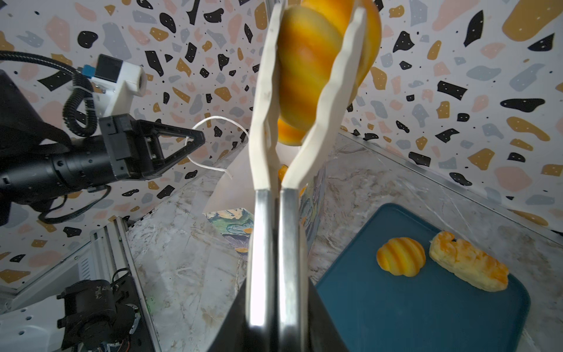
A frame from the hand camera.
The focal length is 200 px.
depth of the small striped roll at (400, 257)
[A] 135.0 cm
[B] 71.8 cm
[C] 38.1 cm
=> C
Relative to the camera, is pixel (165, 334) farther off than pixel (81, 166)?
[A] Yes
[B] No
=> A
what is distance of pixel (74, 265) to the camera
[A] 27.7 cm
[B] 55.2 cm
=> B
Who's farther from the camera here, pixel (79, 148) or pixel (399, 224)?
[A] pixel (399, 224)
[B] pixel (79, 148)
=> A
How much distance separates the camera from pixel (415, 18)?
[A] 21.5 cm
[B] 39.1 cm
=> B
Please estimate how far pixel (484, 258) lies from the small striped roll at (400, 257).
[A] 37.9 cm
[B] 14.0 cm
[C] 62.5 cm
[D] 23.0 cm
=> B
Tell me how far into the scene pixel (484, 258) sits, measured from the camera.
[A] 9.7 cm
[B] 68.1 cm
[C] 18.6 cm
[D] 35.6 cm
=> D
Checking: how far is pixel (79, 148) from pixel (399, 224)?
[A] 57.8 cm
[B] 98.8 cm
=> A
